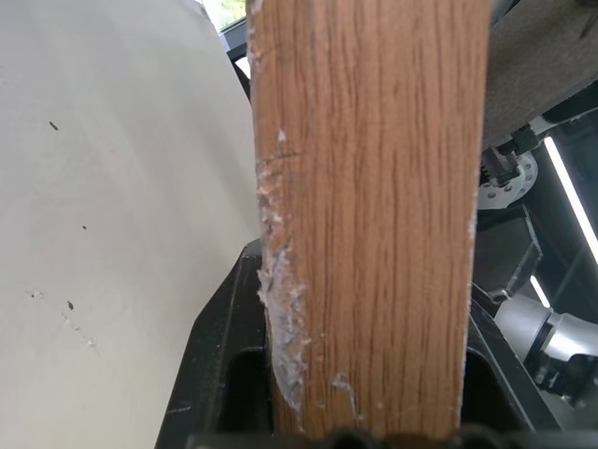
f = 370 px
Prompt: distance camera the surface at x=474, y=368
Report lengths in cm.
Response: 6.4

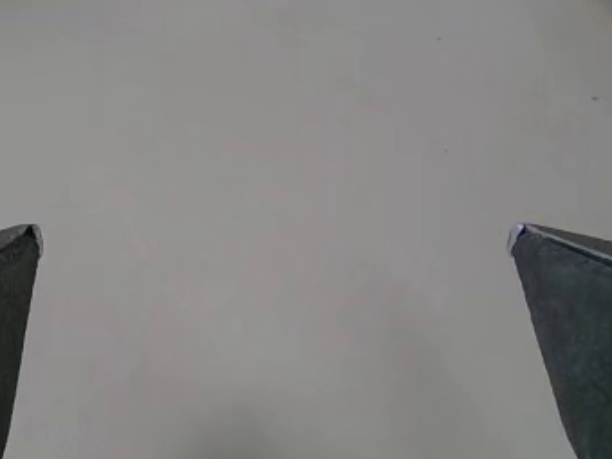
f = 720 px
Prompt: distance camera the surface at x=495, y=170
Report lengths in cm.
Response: 17.4

